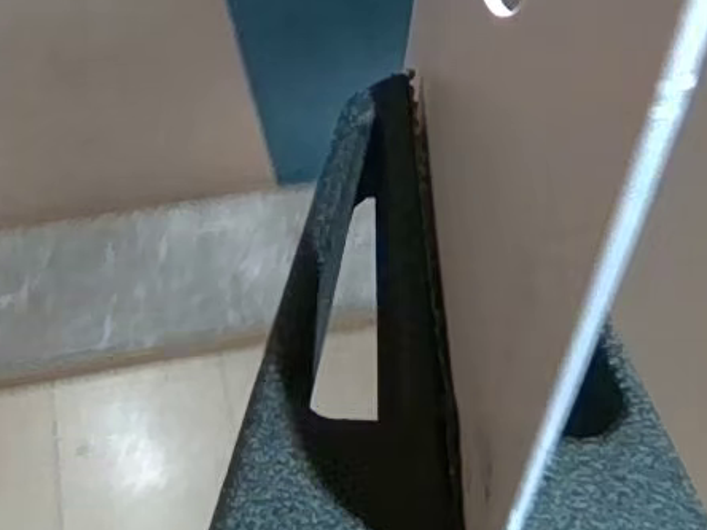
How much farther off is the spot at pixel (271, 0) than the spot at pixel (215, 336) in metres? Format: JSON
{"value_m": 0.41}
is the spot at pixel (11, 70) more distant from the lens than the spot at pixel (56, 390)
Format: JSON
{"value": true}
How far away from the viewer does the spot at pixel (3, 411) sit in metres? Format: JSON
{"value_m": 1.17}
What's the depth to the spot at pixel (153, 503) in metres? Format: JSON
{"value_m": 1.11}
For this image, is the spot at pixel (158, 378) less than 1.9 m away from the camera? Format: JSON
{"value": true}
Length of the straight line joining the spot at pixel (56, 390) and the spot at pixel (153, 503) in metres? Format: JSON
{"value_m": 0.19}
